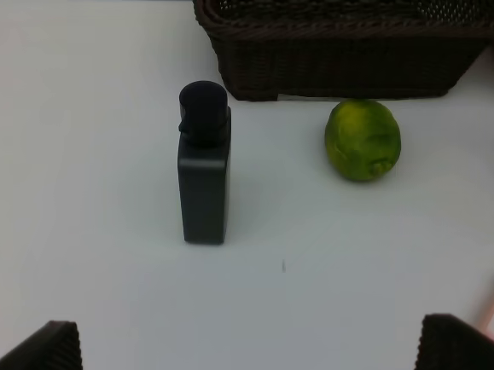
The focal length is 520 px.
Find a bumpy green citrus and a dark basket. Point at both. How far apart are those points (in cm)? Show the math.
Bumpy green citrus: at (363, 141), depth ≈ 44.5 cm
Dark basket: at (343, 51), depth ≈ 47.8 cm
Difference across the image ≈ 8.6 cm
Depth difference = 47.8 - 44.5 = 3.3 cm
Total distance = sqrt(difference across the image^2 + depth difference^2) = sqrt(8.6^2 + 3.3^2) = 9.2 cm
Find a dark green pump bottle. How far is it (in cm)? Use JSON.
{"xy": [205, 174], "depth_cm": 35.1}
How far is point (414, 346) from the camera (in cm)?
38.6
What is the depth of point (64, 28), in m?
0.606
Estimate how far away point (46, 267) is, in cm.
41.6
